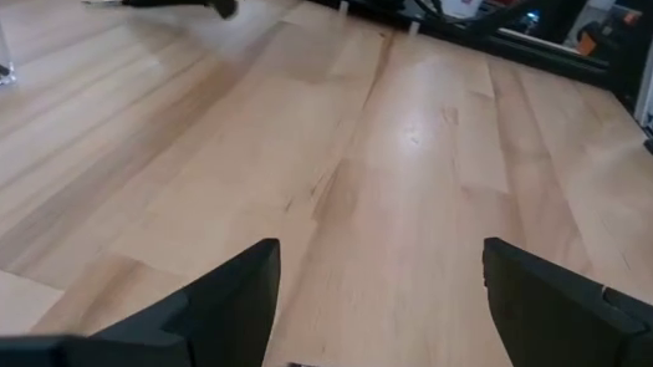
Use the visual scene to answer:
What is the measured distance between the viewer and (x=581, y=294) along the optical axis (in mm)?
70

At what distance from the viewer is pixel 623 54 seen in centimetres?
53.8

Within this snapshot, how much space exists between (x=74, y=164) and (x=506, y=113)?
1.302ft

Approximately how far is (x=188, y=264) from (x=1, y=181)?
4.57 inches

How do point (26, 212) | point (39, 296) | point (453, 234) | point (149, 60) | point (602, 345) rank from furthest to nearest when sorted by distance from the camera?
point (149, 60) → point (453, 234) → point (26, 212) → point (39, 296) → point (602, 345)

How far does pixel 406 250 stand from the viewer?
0.790 ft

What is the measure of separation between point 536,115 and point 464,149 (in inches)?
6.14

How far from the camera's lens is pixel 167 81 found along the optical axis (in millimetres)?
340

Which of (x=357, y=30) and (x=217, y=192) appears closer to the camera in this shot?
(x=217, y=192)

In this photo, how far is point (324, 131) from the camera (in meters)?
0.33

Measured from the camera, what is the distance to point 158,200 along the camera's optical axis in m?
0.23

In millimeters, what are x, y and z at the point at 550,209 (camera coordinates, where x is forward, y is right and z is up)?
(303, 174, -20)

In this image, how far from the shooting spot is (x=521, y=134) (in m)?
0.40

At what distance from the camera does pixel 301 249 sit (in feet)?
0.74

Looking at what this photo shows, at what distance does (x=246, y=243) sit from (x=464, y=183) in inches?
6.94

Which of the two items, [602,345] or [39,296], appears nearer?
[602,345]

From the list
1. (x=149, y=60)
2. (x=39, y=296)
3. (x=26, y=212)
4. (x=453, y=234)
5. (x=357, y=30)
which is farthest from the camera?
(x=357, y=30)

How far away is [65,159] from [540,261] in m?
0.26

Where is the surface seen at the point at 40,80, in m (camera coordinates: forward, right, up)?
(0.307, -0.211, 0.076)

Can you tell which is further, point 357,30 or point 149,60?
point 357,30

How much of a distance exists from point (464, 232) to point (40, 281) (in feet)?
0.77

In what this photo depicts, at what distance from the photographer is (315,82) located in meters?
0.39

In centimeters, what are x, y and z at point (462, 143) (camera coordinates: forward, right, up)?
(35.7, 12.2, 3.6)
